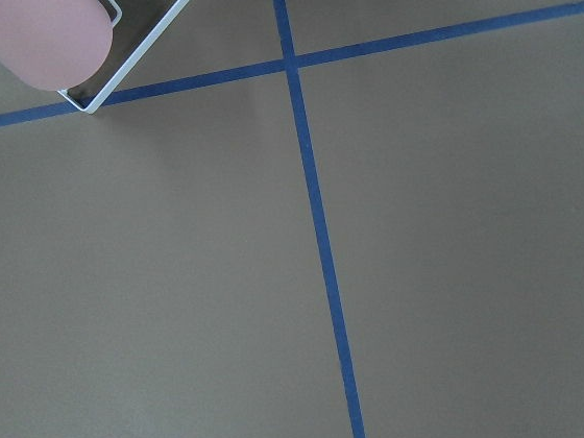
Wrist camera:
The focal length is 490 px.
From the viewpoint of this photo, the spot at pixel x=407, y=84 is 15.5 inches away.
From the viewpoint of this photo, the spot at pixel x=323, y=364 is 16.0 inches away.
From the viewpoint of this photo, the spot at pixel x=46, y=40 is 11.3 inches away.
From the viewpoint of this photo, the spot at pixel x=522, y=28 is 15.4 inches away.
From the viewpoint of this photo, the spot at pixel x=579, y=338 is 15.9 inches away.
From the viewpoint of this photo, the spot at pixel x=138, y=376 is 16.0 inches away.
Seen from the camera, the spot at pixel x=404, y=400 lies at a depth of 16.0 inches.
